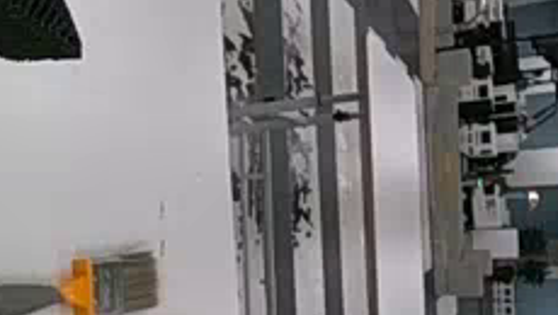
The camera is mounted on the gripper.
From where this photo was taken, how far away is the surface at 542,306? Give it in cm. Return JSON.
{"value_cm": 997.8}
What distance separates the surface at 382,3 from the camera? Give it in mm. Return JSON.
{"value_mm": 4769}
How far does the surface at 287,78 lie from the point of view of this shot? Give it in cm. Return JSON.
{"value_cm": 273.1}
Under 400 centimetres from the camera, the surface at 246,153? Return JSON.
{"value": true}
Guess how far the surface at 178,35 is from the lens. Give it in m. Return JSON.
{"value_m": 0.566}
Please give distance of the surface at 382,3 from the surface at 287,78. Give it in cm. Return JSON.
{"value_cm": 240.7}
